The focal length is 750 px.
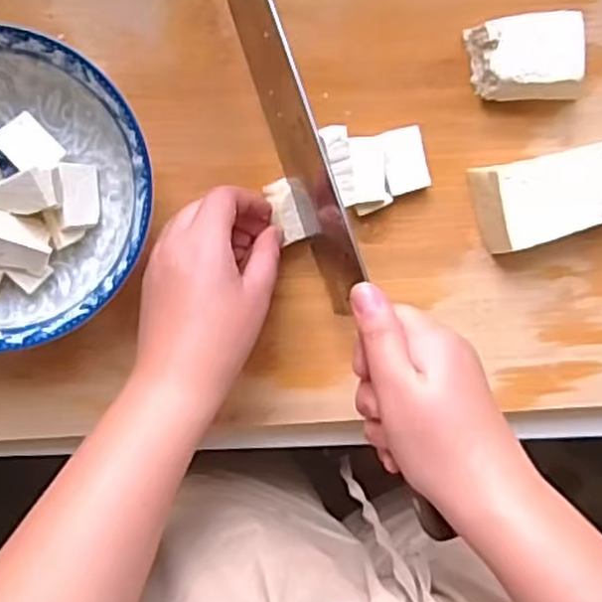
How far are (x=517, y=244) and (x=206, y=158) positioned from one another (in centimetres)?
20.3

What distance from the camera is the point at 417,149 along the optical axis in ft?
1.552

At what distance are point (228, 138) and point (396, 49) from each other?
0.397 ft

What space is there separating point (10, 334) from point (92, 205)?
0.094m

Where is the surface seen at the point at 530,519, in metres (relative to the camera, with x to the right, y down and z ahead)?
(0.100, 0.095, 0.335)

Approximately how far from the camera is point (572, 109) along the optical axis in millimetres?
495

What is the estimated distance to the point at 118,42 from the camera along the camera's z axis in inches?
18.36

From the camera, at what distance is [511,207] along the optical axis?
46.5cm

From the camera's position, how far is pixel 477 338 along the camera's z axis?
50.3cm

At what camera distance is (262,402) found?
1.606ft

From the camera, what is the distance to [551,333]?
19.91 inches

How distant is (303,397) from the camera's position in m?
0.491

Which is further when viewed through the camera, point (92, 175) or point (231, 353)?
point (92, 175)

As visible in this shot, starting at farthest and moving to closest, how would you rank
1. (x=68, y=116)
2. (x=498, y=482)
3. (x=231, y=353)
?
1. (x=68, y=116)
2. (x=231, y=353)
3. (x=498, y=482)

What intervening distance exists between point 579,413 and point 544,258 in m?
0.116

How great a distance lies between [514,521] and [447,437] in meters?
0.045

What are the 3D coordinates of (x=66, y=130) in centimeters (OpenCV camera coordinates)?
(-14.5, -10.5, 45.6)

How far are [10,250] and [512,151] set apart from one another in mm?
321

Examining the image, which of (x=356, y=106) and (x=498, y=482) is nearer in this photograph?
(x=498, y=482)

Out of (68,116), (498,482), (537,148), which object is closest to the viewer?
(498,482)

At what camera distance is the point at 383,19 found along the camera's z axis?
47.7 cm

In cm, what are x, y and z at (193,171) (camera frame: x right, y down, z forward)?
(-7.0, -8.4, 48.1)

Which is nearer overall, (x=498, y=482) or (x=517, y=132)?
(x=498, y=482)
